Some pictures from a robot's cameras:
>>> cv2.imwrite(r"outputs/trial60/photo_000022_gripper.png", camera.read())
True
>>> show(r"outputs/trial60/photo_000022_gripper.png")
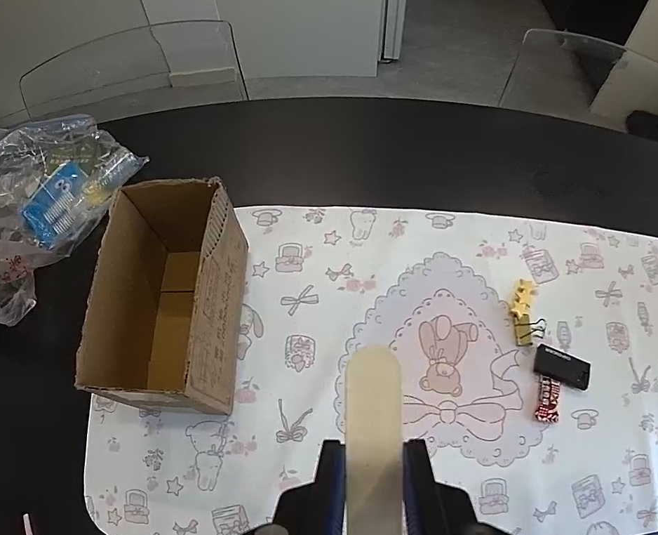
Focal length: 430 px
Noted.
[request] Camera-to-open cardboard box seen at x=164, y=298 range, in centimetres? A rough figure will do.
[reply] 48
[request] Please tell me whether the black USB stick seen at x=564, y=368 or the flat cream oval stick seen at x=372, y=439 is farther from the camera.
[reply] black USB stick
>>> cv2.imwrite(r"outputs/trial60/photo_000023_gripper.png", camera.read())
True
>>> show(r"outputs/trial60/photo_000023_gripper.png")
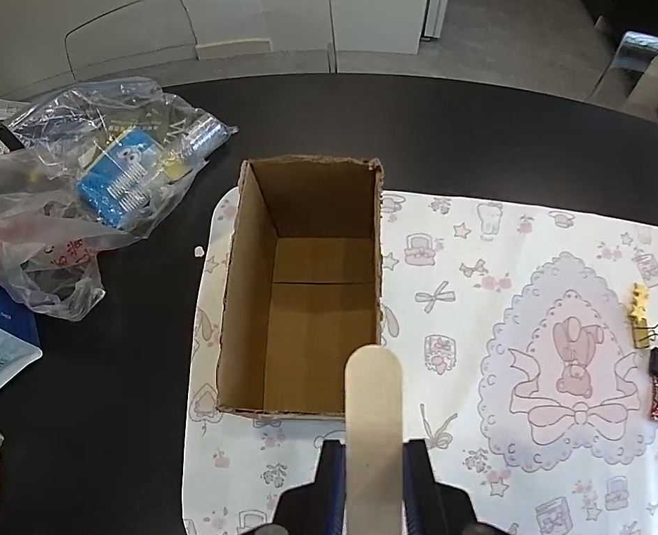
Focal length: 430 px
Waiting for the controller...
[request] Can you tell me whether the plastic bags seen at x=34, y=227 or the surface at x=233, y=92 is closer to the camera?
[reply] plastic bags seen at x=34, y=227
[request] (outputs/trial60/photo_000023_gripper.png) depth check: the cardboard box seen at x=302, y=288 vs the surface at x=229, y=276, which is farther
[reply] cardboard box seen at x=302, y=288
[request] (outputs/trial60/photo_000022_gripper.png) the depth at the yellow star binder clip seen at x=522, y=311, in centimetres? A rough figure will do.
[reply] 44
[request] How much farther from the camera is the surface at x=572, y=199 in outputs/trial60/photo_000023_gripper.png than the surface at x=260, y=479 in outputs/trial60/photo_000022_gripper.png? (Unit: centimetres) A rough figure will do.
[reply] 8
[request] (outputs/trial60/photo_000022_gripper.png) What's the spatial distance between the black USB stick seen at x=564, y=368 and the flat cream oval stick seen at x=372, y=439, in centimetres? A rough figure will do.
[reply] 38
